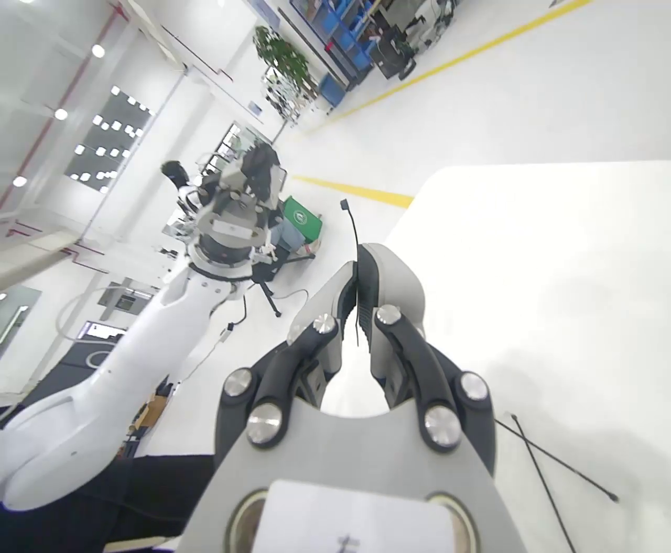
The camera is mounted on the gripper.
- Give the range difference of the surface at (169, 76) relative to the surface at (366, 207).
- 3.26 meters.
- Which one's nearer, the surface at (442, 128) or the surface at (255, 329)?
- The surface at (442, 128).
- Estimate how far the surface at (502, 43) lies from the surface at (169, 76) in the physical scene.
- 6.97 meters.
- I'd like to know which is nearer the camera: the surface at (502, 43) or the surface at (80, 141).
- The surface at (502, 43).
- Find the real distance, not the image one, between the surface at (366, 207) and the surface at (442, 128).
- 0.86 meters.
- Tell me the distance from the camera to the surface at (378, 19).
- 3.02 meters.
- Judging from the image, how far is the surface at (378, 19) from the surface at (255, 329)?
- 4.17 meters.
